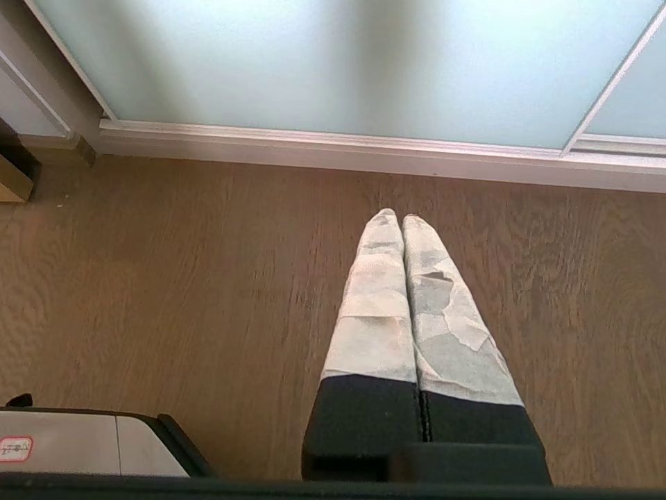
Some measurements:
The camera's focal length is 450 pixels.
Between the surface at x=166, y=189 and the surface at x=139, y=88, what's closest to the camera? The surface at x=139, y=88.
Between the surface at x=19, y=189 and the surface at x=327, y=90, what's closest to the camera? The surface at x=327, y=90.
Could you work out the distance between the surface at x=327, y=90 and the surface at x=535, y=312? ~507 mm.
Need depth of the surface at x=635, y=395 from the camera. ~692 mm.
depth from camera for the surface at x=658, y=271 ~767 mm.
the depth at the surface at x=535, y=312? ~744 mm.
